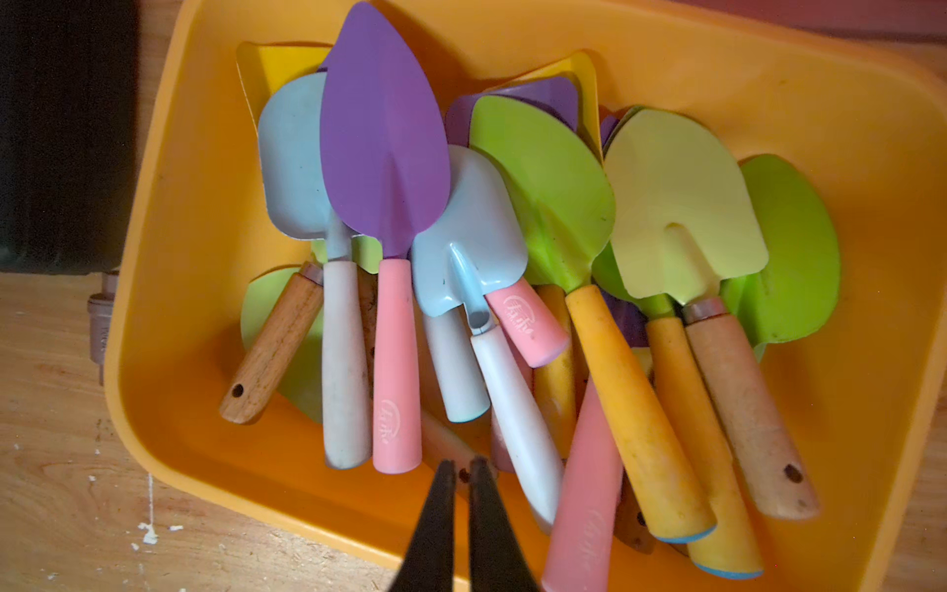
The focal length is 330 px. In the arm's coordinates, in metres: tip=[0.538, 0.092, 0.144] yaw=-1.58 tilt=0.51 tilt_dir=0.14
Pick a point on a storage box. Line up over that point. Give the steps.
Storage box: at (830, 103)
Where the gripper would land: (465, 478)
Offset right in the picture ≈ 0.156 m
Offset up in the picture ≈ 0.129 m
Picture right, in the arm's axes = (cos(yaw), sin(yaw)) = (cos(-1.58), sin(-1.58)) = (-0.009, -1.000)
Picture up, in the arm's axes = (-sin(yaw), cos(yaw)) = (1.000, -0.009)
Move = offset right · picture right + offset up · picture up = 0.156 · (-0.009, -1.000) + 0.129 · (1.000, -0.009) = (0.128, -0.157) m
Goal = tip + move = (0.538, 0.092) + (0.128, -0.157) = (0.666, -0.065) m
Length of the move = √(0.128² + (-0.157)²) = 0.203 m
Lined up before moving (within 0.02 m)? 0.203 ≥ 0.02, so no
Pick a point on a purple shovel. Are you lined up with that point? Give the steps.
Purple shovel: at (386, 163)
Where the gripper would land: (465, 478)
Offset right in the picture ≈ -0.044 m
Offset up in the picture ≈ 0.110 m
Picture right, in the arm's axes = (cos(yaw), sin(yaw)) = (cos(-1.58), sin(-1.58)) = (-0.009, -1.000)
Picture up, in the arm's axes = (-sin(yaw), cos(yaw)) = (1.000, -0.009)
Move = offset right · picture right + offset up · picture up = -0.044 · (-0.009, -1.000) + 0.110 · (1.000, -0.009) = (0.110, 0.043) m
Goal = tip + move = (0.538, 0.092) + (0.110, 0.043) = (0.648, 0.135) m
Length of the move = √(0.110² + 0.043²) = 0.118 m
Lined up (within 0.02 m)? 0.118 ≥ 0.02, so no
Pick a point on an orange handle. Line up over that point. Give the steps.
Orange handle: at (666, 484)
Where the gripper would land: (465, 478)
Offset right in the picture ≈ 0.075 m
Offset up in the picture ≈ -0.018 m
Picture right, in the arm's axes = (cos(yaw), sin(yaw)) = (cos(-1.58), sin(-1.58)) = (-0.009, -1.000)
Picture up, in the arm's axes = (-sin(yaw), cos(yaw)) = (1.000, -0.009)
Move = offset right · picture right + offset up · picture up = 0.075 · (-0.009, -1.000) + (-0.018) · (1.000, -0.009) = (-0.019, -0.075) m
Goal = tip + move = (0.538, 0.092) + (-0.019, -0.075) = (0.519, 0.017) m
Length of the move = √((-0.019)² + (-0.075)²) = 0.077 m
Lined up before moving (within 0.02 m)? 0.077 ≥ 0.02, so no
